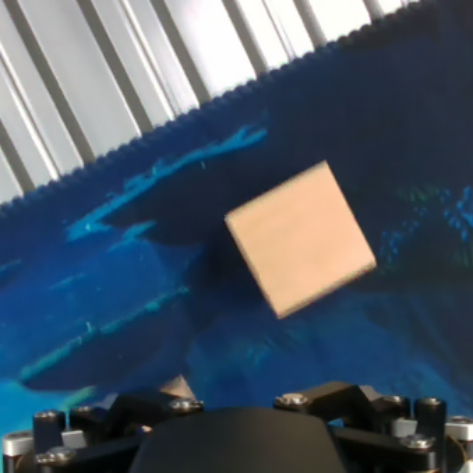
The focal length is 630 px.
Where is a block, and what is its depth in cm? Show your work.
Position in the image: (295, 229)
Endpoints: (274, 189), (329, 291)
Apparent span = √((329 − 274)² + (291 − 189)²) = 116 px
True span ≈ 6.2 cm
Depth = focal length × true span ÷ apparent span = 630 × 6.2 ÷ 116 = 33.7 cm
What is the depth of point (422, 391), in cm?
40.4
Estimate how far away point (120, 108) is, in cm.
38.9
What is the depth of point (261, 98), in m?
0.394
